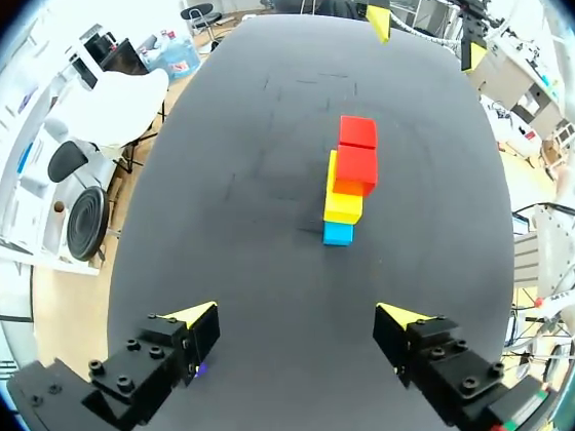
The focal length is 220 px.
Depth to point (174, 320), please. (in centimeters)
7.3 cm.
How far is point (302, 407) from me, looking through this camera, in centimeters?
19.3 cm.
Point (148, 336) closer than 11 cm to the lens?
Yes.
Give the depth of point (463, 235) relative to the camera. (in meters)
0.241 m.
